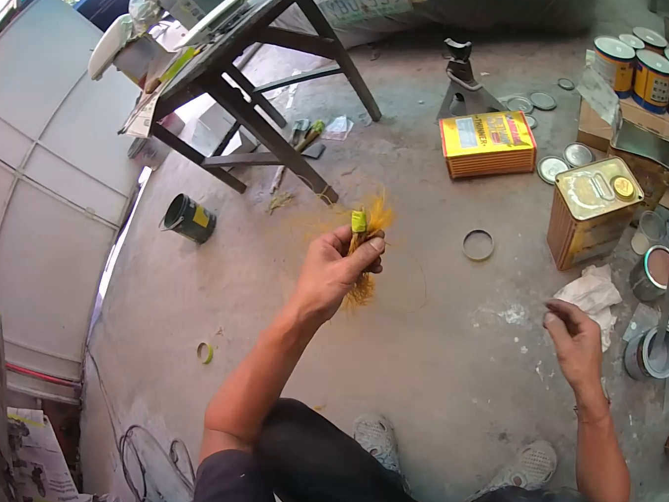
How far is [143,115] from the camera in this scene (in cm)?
60.8

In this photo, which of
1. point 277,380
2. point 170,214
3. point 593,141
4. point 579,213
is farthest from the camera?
point 170,214

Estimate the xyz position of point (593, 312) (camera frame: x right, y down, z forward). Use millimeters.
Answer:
(551, 124, 463)

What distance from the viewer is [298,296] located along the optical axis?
317mm

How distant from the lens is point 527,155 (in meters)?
0.627

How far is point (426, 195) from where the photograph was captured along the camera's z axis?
810 millimetres

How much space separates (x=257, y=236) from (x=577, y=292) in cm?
105.0

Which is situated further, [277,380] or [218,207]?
[218,207]

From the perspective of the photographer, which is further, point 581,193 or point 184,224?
point 184,224

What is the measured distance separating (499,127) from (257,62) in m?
2.126

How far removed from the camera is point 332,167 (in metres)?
1.061

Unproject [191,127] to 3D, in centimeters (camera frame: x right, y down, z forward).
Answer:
(-136.7, -116.8, 245.8)

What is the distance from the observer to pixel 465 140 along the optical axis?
2.297ft

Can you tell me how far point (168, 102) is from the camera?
1.824 ft

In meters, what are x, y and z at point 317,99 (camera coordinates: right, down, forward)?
(-0.093, -0.724, 1.324)

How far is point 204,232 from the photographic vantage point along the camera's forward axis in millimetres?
1302

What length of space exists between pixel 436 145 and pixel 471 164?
0.692 ft

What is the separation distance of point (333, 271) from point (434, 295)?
0.461 metres

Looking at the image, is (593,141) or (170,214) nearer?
(593,141)

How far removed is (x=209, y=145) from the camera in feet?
4.519

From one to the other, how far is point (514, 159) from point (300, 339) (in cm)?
67.3

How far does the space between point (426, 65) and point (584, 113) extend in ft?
2.598

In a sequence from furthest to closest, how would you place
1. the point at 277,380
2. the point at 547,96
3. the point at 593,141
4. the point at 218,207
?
the point at 218,207
the point at 547,96
the point at 593,141
the point at 277,380
